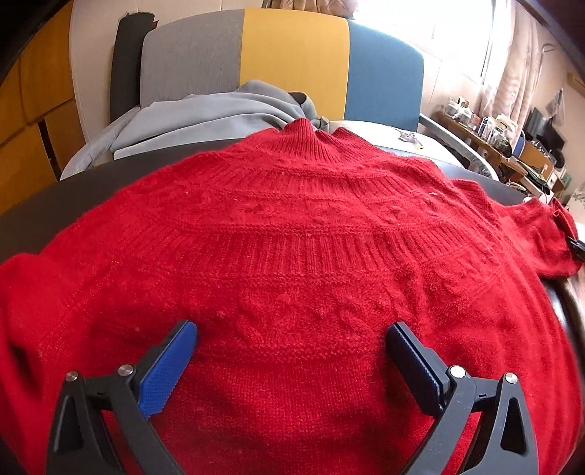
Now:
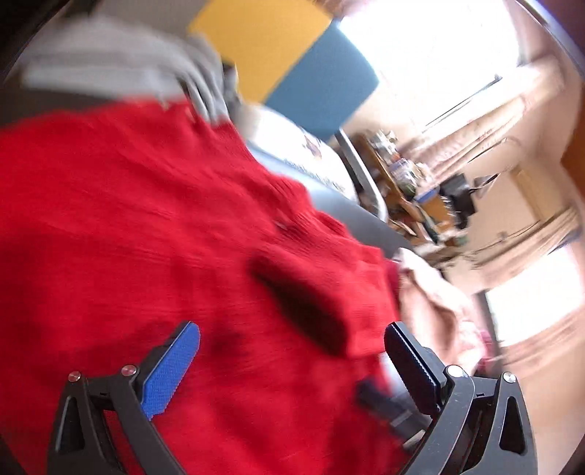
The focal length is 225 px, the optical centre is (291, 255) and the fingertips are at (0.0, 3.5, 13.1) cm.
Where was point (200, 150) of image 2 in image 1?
[337, 152]
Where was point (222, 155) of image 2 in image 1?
[356, 152]
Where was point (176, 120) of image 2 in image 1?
[305, 134]
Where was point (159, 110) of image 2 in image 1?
[278, 132]
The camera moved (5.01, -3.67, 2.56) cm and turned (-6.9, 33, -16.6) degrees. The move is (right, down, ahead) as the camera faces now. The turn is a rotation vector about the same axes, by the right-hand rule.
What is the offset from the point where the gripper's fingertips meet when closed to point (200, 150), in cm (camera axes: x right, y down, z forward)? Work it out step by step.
Same point in image 1: (337, 152)
Lens distortion: too large to triangulate
Estimated depth ≈ 19.4 cm
Right of the camera ≈ -9.2 cm
Down from the camera ≈ -10.5 cm
From the fingertips = (right, down, depth) - fingertips = (-9.2, -10.5, 19.4) - (0.0, 3.5, 13.1) = (-9.2, -14.0, 6.3) cm
Would closing now pinch that exact spot? no
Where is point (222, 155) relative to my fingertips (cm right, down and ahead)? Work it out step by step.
Same point in image 1: (356, 152)
Lens distortion: too large to triangulate
Estimated depth ≈ 21.1 cm
Right of the camera ≈ -7.3 cm
Down from the camera ≈ -10.5 cm
From the fingertips = (right, down, depth) - fingertips = (-7.3, -10.5, 21.1) - (0.0, 3.5, 13.1) = (-7.3, -14.0, 8.0) cm
Would closing now pinch that exact spot? no
